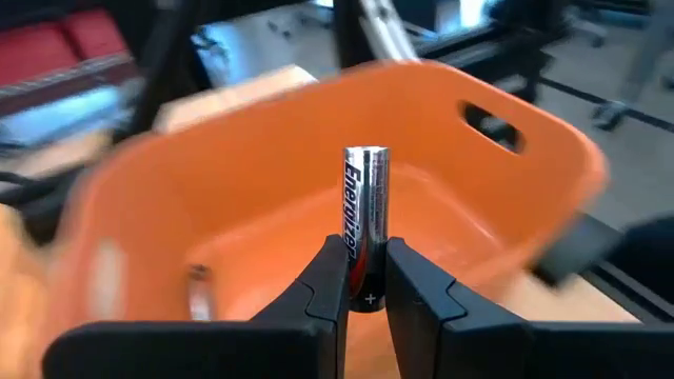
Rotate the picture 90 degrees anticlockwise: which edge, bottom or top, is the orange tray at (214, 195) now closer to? bottom
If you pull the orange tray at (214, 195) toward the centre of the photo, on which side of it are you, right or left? right
